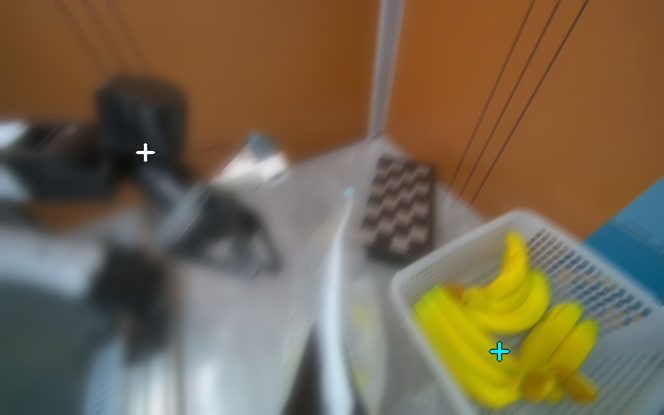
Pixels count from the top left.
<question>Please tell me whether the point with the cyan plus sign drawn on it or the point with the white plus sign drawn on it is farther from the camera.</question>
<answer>point with the cyan plus sign drawn on it</answer>
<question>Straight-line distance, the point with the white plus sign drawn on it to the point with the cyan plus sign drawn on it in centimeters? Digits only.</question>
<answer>55</answer>
